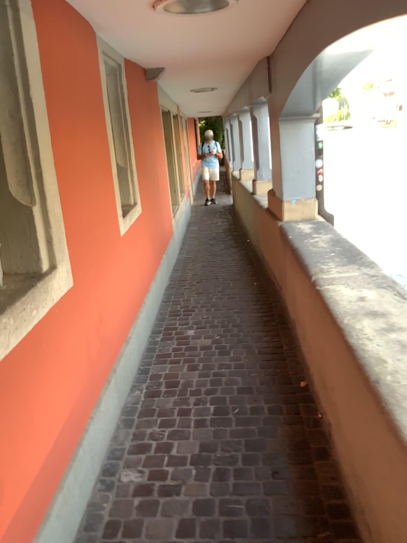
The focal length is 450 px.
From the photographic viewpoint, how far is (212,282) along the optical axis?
4.62m

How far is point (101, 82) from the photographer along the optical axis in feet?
8.35

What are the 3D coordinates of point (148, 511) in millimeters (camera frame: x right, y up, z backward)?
(-227, -979, -1817)

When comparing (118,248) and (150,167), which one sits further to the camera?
(150,167)

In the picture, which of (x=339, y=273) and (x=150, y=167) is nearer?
(x=339, y=273)

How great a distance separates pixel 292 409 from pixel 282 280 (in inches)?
61.1

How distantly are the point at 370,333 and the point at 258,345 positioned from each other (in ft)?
4.91

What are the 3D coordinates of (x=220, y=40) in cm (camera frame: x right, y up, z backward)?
(11, 151, -295)

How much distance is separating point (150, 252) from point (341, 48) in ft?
7.99

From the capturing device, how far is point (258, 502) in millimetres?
1812

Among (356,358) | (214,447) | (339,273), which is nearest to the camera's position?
(356,358)

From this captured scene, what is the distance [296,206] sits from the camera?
13.1 ft

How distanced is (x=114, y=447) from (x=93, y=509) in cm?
37

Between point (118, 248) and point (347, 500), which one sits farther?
point (118, 248)

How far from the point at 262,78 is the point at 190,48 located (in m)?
1.28

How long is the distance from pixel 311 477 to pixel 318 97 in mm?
2322

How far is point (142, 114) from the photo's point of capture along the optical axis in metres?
4.03

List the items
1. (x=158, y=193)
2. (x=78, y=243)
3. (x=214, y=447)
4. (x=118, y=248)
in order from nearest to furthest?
1. (x=78, y=243)
2. (x=214, y=447)
3. (x=118, y=248)
4. (x=158, y=193)

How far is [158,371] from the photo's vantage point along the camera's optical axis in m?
2.94

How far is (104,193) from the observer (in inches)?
98.0

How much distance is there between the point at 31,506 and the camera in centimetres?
142

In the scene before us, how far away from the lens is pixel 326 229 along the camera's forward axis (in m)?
3.41

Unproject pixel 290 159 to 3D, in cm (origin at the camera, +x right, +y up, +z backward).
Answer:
(75, 97, -391)
